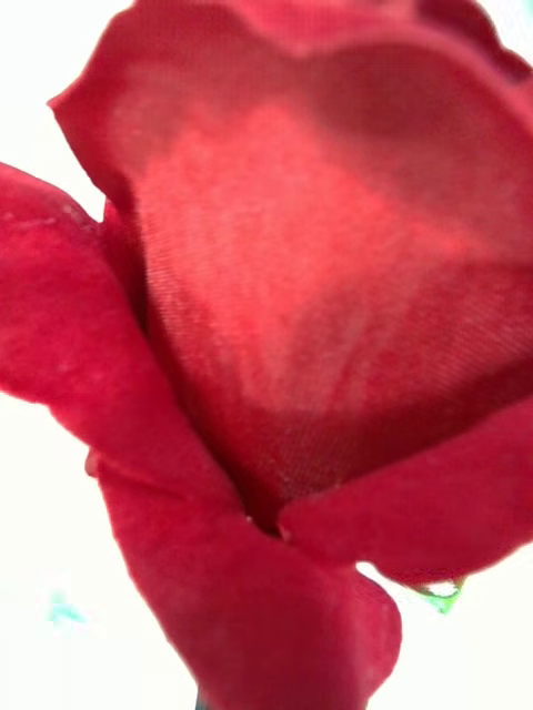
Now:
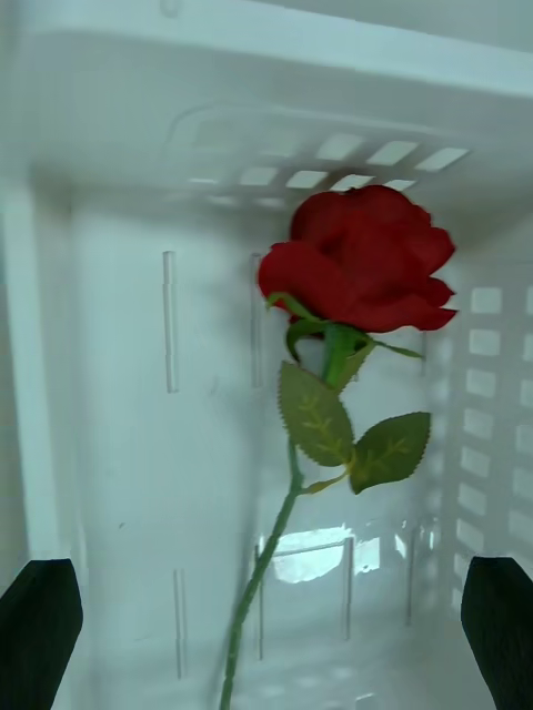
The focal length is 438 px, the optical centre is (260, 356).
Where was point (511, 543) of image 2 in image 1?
out of view
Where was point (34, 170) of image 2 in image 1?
out of view
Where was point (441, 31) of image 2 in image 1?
out of view
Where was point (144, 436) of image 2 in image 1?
out of view
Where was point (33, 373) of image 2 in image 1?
out of view
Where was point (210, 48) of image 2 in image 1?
out of view
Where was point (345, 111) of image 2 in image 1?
out of view
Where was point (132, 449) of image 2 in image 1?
out of view
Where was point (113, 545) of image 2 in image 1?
out of view
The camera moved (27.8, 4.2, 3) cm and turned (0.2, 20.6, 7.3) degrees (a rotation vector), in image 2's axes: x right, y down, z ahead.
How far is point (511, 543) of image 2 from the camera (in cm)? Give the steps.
Same point in image 1: out of view, so can't triangulate
Depth by eye: about 24.6 cm
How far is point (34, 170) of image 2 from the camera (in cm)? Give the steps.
Same point in image 1: out of view, so can't triangulate
Depth by eye: about 17.8 cm
